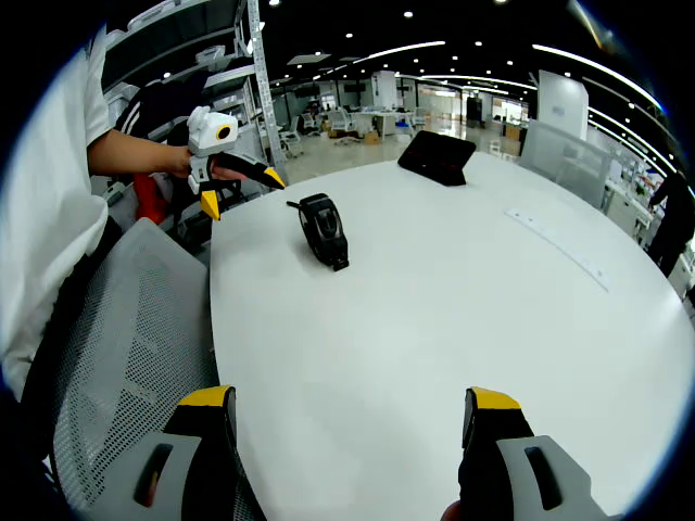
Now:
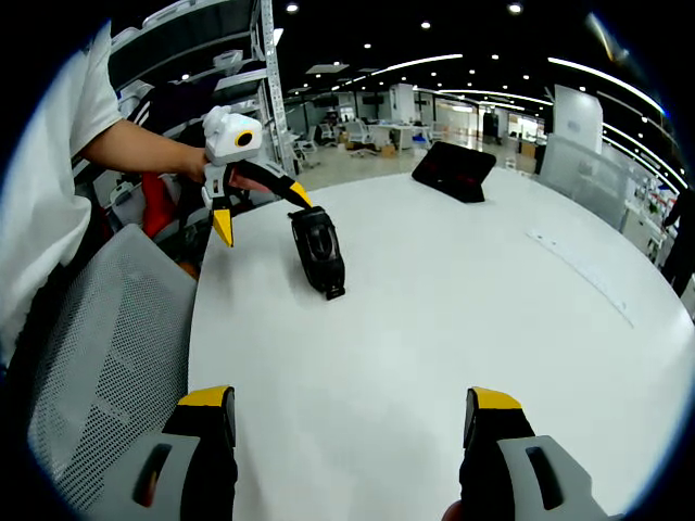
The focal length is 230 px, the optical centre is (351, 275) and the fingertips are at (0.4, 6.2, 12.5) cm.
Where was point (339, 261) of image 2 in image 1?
[343, 238]
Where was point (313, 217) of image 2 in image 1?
[319, 203]
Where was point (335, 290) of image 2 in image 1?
[341, 262]
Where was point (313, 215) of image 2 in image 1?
[318, 201]
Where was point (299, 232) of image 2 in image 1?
[307, 216]
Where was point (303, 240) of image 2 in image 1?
[312, 222]
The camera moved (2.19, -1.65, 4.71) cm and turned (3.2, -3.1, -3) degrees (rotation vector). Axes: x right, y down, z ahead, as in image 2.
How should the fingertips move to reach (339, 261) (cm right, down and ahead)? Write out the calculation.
In image 1: (343, 238)
Lens distortion: small
Corrected for the turn = (343, 238) rotated by (-3.2, 3.1, 3) degrees = (357, 251)
Parallax in x = 357 − 339 = 18 px
Pixels from centre = 357 − 351 = 6 px
Depth = (focal length × move right − pixels from centre × move ahead) ÷ parallax = (230 × 2.19 − 6 × 4.71) ÷ 18 = (503.7 − 28.26) ÷ 18 = 475.44 ÷ 18 = 26.4 cm
Right of the camera = (x − centre x) × depth ÷ focal length = (339 − 351) × 26.4 ÷ 230 = -1.4 cm
Down from the camera = (y − centre y) × depth ÷ focal length = (261 − 275) × 26.4 ÷ 230 = -1.6 cm
From the fingertips = (right, down, depth) − fingertips = (-1.4, -1.6, 26.4) − (0.4, 6.2, 12.5) = (-1.8, -7.8, 13.9) cm
Between the fingers? no
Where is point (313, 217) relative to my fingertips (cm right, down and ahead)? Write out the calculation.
In image 1: (319, 203)
Lens distortion: small
Corrected for the turn = (319, 203) rotated by (-3.2, 3.1, 3) degrees = (335, 216)
Parallax in x = 335 − 313 = 22 px
Pixels from centre = 335 − 351 = -16 px
Depth = (focal length × move right − pixels from centre × move ahead) ÷ parallax = (230 × 2.19 − (-16) × 4.71) ÷ 22 = (503.7 − (-75.36)) ÷ 22 = 579.06 ÷ 22 = 26.3 cm
Right of the camera ≈ -4.6 cm
Down from the camera ≈ -6.8 cm
From the fingertips = (right, down, depth) − fingertips = (-4.6, -6.8, 26.3) − (0.4, 6.2, 12.5) = (-5.0, -13.0, 13.8) cm
Between the fingers? no
